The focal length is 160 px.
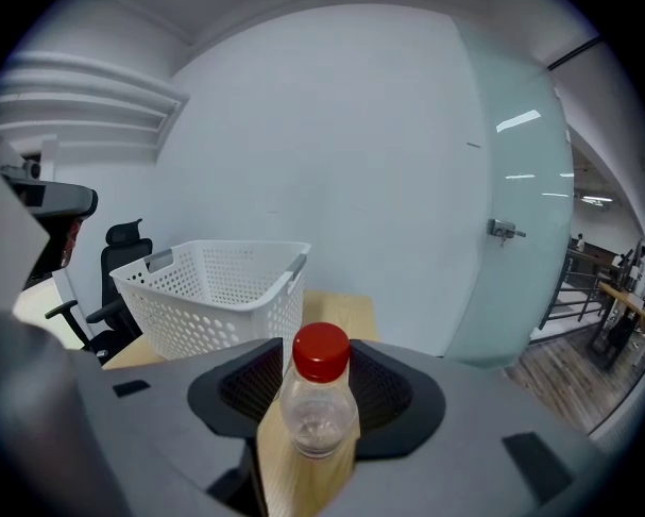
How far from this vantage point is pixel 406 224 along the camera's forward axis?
0.74 meters

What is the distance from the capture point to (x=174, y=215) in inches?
39.84

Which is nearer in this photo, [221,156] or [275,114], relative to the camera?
[275,114]

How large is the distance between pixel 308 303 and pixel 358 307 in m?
0.16

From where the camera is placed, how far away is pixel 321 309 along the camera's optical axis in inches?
18.97

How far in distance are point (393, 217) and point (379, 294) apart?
1.391ft

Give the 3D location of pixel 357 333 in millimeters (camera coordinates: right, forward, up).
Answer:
(93, 395, -196)

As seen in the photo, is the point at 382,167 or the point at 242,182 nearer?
the point at 382,167

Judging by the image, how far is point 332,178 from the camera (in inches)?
29.21

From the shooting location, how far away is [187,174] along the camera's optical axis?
881mm

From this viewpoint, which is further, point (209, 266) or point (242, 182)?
point (242, 182)

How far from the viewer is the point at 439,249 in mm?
739

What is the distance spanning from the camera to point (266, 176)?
0.80 meters

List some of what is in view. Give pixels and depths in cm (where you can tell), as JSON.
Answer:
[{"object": "red cap", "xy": [322, 352]}, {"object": "basket", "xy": [216, 290], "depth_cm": 42.5}, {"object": "clear plastic bottle", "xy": [319, 416]}, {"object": "frosted glass door", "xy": [508, 227]}]

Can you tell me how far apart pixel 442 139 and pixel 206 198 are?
4.652 feet

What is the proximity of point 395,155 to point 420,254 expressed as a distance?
50.4cm

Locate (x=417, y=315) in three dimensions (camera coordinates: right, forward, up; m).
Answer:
(0.573, 0.870, -0.342)

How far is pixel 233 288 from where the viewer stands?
0.41 meters
